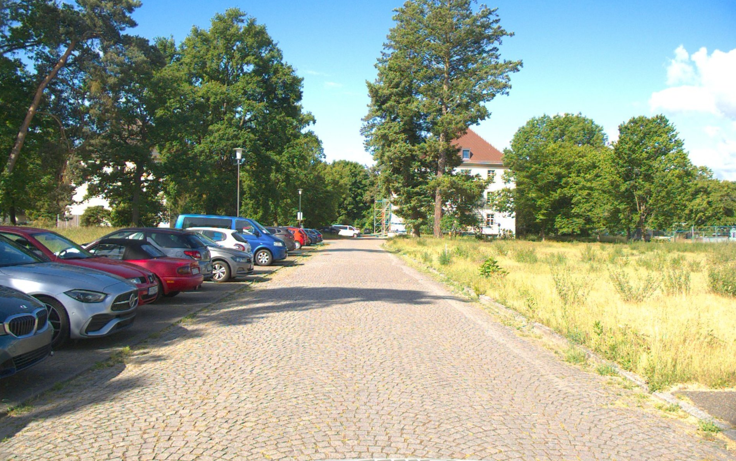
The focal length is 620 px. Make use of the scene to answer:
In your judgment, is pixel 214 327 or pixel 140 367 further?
pixel 214 327

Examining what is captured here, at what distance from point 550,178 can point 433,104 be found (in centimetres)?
1602

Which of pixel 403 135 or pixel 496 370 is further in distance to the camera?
pixel 403 135

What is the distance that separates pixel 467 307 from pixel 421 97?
182 ft

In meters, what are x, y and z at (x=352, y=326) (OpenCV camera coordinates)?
(-0.23, 1.42, 9.66)

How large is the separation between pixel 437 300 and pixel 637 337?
599 centimetres

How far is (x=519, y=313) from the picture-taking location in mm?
11681

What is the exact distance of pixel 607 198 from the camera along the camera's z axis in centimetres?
5845

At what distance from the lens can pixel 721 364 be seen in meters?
6.56

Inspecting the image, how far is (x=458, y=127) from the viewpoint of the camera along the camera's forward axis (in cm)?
6138

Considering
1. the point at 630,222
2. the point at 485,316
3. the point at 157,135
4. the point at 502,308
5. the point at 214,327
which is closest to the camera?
the point at 214,327

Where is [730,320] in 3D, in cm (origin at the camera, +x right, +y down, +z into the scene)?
(431, 101, 739)

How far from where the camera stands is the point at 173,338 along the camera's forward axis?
895cm

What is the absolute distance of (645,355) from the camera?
23.9 ft

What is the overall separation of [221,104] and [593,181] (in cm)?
4112

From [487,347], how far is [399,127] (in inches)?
2371

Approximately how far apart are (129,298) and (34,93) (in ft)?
157

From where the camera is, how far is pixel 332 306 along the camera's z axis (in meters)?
12.1

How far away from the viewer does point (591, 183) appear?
65711mm

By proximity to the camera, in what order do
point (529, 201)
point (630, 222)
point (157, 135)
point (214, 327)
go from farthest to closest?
point (529, 201), point (157, 135), point (630, 222), point (214, 327)

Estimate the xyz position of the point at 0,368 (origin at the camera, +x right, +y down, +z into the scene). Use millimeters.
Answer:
(-3277, 1167, 5605)

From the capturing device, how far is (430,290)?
16.1 meters

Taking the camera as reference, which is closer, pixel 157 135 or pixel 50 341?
pixel 50 341
